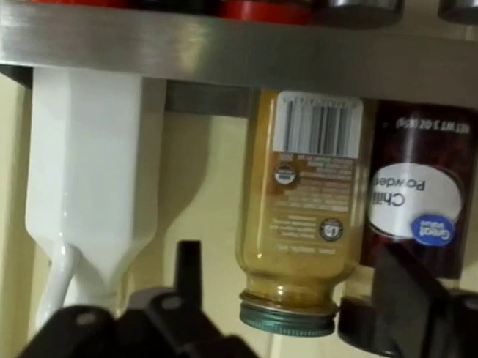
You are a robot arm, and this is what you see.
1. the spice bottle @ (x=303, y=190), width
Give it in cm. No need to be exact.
5 centimeters
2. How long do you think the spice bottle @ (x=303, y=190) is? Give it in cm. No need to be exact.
10 centimeters
